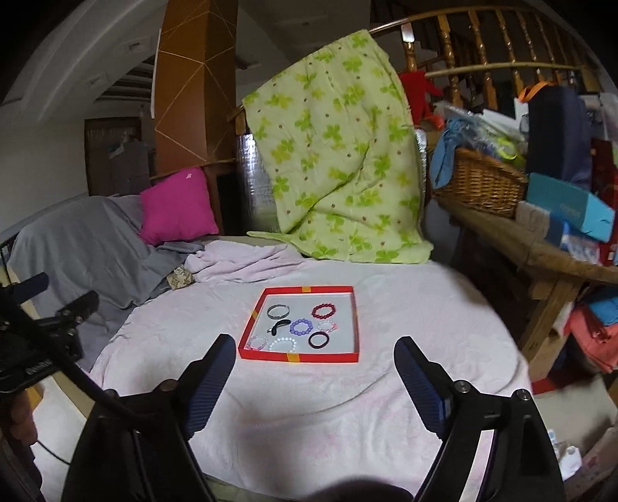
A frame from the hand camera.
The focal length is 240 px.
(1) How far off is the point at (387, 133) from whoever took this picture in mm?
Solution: 947 millimeters.
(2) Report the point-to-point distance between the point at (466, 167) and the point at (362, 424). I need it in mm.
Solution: 832 millimeters.
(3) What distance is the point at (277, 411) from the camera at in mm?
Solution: 376 millimeters.
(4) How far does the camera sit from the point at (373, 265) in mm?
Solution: 893 millimeters.
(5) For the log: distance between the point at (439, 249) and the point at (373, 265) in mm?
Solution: 575 millimeters.
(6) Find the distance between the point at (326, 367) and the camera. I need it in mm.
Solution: 467 millimeters.
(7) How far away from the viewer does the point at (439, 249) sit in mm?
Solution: 1197 millimeters.
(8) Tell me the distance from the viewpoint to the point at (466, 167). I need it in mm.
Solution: 644 millimeters.
